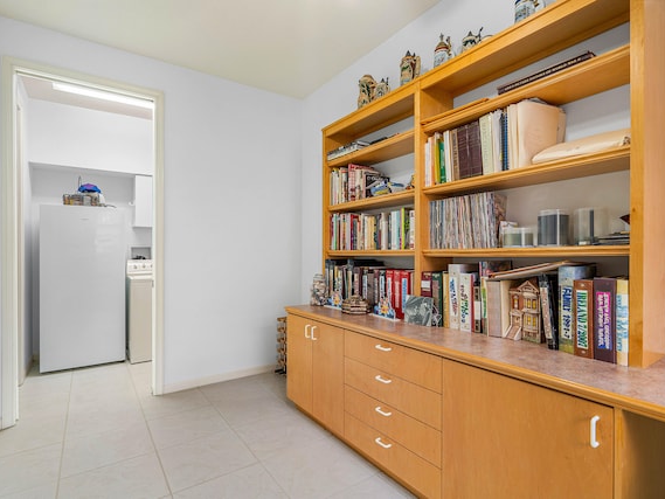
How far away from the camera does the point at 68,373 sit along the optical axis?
351 centimetres

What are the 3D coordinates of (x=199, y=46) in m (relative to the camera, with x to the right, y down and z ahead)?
(-1.00, -1.52, 2.71)

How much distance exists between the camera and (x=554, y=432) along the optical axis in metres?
1.16

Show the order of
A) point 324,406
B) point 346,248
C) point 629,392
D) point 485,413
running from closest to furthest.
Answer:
point 629,392
point 485,413
point 324,406
point 346,248

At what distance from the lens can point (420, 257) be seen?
205cm

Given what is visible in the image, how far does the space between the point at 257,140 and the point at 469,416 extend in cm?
288

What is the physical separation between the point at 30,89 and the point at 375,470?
458 centimetres

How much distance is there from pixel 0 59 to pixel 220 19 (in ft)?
4.83

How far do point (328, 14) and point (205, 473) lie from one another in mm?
2808

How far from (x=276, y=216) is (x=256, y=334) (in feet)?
3.74

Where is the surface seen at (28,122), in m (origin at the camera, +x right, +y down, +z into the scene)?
(-3.16, -1.32, 3.75)

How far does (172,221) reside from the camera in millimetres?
2988

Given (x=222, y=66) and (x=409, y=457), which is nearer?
(x=409, y=457)

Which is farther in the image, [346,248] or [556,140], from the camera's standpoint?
[346,248]

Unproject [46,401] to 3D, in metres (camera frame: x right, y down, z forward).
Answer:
(-2.24, 1.19, 2.82)

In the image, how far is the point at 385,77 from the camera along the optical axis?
2.65 metres

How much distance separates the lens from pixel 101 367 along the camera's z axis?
12.1ft

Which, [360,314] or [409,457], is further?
[360,314]

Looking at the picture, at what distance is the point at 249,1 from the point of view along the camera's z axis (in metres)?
2.19

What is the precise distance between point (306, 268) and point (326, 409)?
155 centimetres

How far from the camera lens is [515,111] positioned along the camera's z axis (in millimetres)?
1611

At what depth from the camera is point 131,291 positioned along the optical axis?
3.80m

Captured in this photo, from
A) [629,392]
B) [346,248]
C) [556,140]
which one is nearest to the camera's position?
[629,392]
